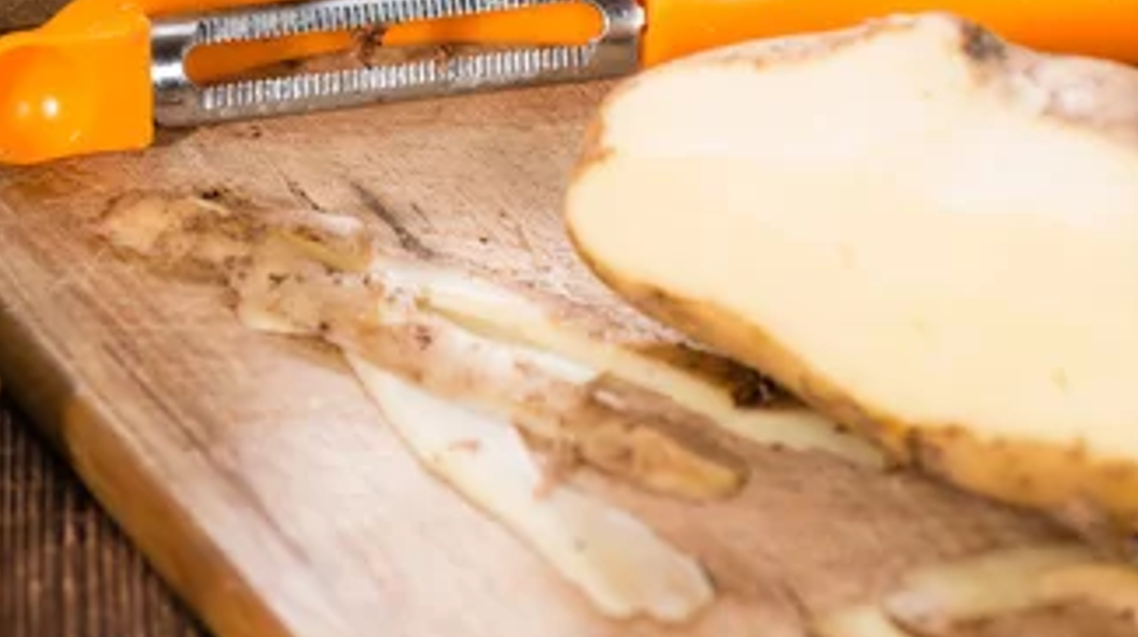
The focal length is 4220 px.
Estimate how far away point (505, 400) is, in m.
0.468
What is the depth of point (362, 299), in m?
0.481
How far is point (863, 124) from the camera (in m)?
0.458
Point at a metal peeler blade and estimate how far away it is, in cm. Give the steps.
Location: (383, 40)
Edge pixels: (152, 75), (642, 15)
Size in pixels = √((642 - 152)² + (75 - 15)²) = 494 px
Physical size ≈ 5.9 cm
Depth = focal length · physical size / size in pixels = 4220 · 5.9 / 494 = 50.4 cm
